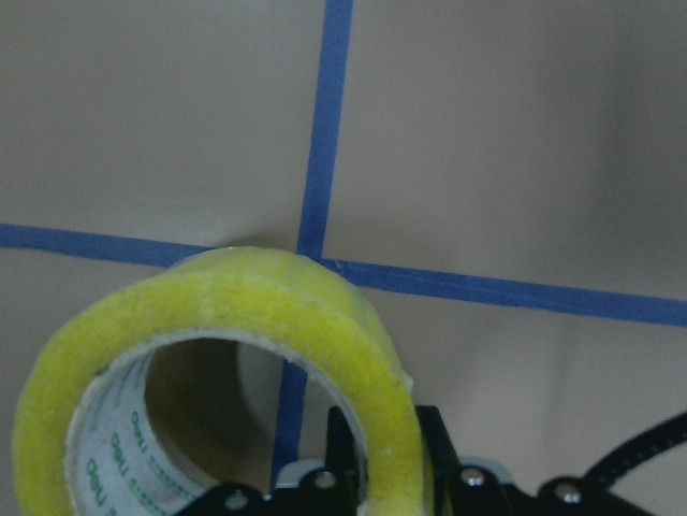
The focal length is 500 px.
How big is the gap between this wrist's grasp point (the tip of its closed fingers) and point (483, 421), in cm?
5.1

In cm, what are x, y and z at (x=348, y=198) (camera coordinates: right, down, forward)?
(0.1, -2.3, 18.6)

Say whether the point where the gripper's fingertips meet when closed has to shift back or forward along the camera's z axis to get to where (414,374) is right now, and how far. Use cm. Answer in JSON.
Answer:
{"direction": "forward", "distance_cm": 3.0}

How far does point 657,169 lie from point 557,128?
3.9cm

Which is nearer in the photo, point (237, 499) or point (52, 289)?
point (237, 499)

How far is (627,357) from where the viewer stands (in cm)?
18.6

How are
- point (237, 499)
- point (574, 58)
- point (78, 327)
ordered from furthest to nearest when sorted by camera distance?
1. point (574, 58)
2. point (78, 327)
3. point (237, 499)

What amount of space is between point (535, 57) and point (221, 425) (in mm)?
180

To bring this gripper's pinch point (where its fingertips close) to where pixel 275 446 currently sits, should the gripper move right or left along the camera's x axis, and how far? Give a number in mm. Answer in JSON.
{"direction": "left", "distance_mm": 39}

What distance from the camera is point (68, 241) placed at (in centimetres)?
19.2

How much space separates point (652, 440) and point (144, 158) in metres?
0.22

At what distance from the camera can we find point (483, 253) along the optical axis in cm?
18.5

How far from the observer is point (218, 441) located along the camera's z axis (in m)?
0.20

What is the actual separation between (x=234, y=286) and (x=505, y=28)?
13.4 cm

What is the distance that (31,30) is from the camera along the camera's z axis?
0.18m

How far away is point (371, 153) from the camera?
0.18m

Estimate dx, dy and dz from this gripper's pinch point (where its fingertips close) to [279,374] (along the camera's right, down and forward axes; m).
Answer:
(-0.037, -0.014, 0.032)

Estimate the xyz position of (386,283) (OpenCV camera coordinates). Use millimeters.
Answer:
(16, 9, 188)

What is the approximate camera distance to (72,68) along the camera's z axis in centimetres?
18.6

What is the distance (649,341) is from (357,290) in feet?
0.36

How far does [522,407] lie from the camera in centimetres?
18.9

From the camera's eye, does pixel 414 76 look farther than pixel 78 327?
Yes

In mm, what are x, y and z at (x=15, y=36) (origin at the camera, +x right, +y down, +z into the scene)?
(-124, -84, 186)

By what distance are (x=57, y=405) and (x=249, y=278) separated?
0.198 ft

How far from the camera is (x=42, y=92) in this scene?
0.615 ft

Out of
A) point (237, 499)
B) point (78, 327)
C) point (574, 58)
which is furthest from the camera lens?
point (574, 58)

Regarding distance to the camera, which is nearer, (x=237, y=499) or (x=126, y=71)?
(x=237, y=499)
